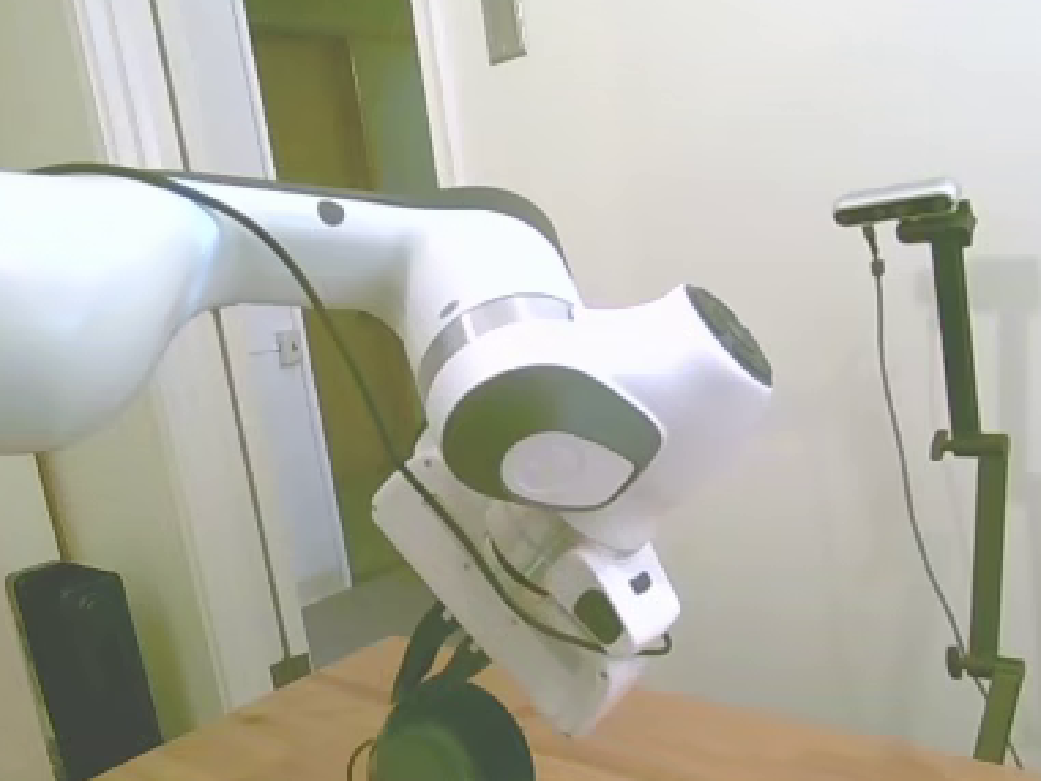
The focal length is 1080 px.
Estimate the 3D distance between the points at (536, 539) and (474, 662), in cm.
12.5
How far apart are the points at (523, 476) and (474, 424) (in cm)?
3.7
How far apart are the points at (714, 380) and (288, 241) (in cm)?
21.5
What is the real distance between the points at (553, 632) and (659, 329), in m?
0.204
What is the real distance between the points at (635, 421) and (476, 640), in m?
0.219
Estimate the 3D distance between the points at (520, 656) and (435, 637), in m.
0.069
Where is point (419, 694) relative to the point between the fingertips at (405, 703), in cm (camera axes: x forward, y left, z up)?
-2.4, -1.2, 0.9
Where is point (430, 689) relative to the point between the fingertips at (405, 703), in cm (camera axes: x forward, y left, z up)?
-3.0, -2.0, 1.4
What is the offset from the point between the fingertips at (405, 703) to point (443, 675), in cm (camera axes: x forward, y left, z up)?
-3.9, -3.0, 2.4
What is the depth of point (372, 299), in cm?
56.8
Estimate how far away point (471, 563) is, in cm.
65.4
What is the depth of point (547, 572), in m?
0.599
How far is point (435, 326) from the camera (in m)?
0.519
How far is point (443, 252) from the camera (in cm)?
53.8
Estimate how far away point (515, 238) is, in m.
0.544
